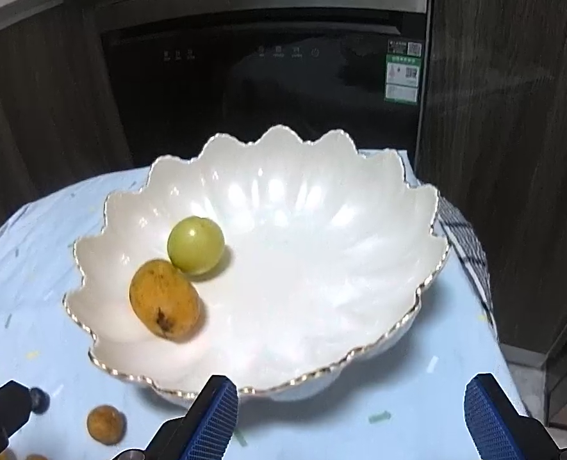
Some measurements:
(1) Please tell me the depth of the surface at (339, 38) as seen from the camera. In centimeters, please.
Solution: 46.2cm
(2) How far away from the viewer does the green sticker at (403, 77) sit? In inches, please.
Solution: 17.9in
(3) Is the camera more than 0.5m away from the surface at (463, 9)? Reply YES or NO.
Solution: NO
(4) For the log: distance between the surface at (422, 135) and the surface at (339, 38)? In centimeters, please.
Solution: 17.0cm
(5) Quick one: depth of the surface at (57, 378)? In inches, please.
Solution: 10.7in
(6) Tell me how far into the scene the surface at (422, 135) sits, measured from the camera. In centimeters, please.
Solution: 49.3cm
